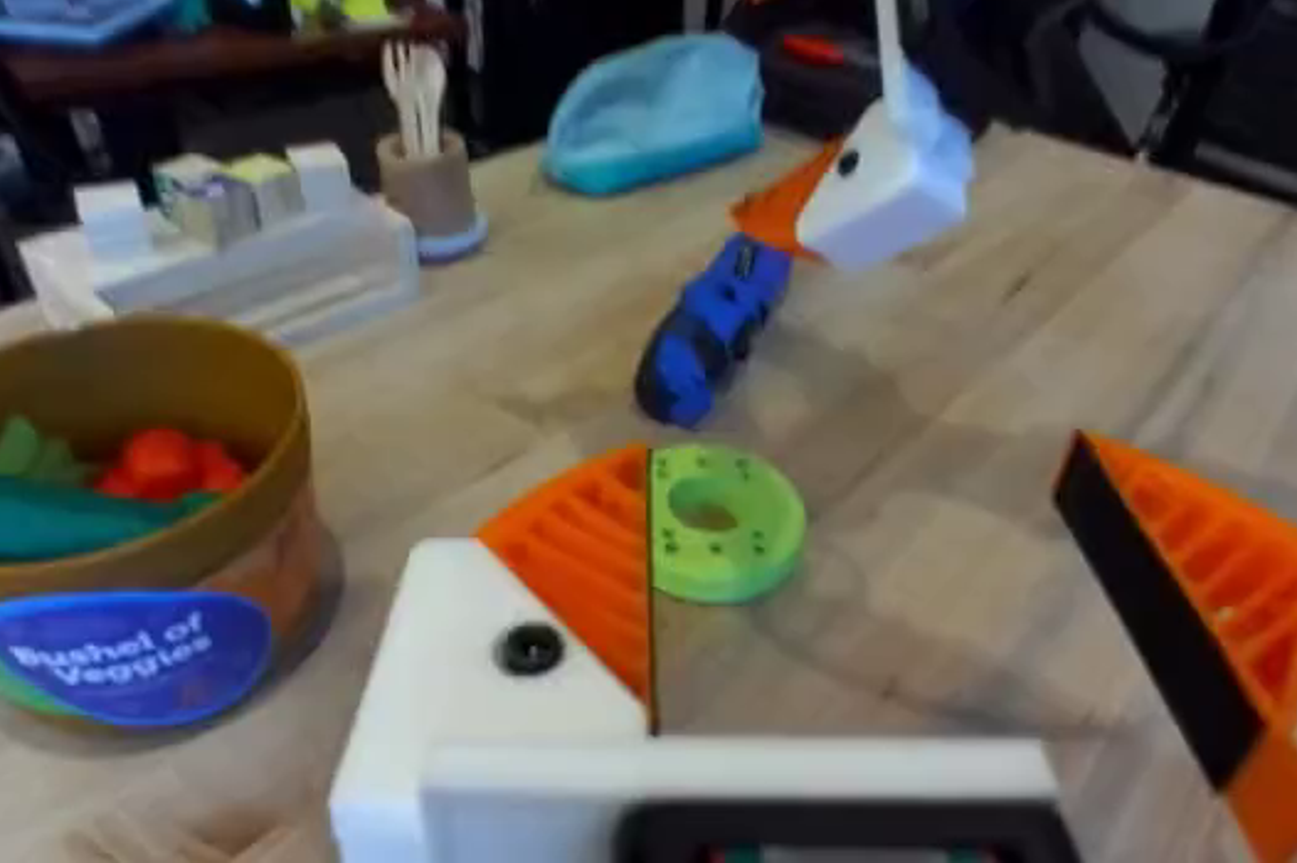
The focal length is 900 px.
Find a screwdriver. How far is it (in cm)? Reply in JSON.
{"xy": [706, 339], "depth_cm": 49.0}
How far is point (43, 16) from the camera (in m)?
1.303
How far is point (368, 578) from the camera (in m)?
0.384
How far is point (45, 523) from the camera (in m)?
0.263
